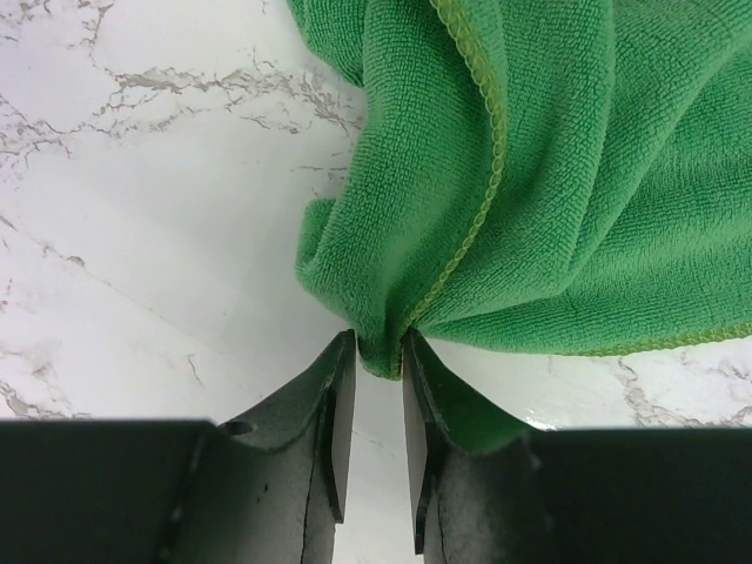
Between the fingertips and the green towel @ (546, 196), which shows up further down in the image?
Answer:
the fingertips
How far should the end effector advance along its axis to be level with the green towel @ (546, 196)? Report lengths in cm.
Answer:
1.3 centimetres
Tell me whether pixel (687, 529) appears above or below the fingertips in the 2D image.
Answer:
below
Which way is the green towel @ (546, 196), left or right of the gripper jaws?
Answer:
right
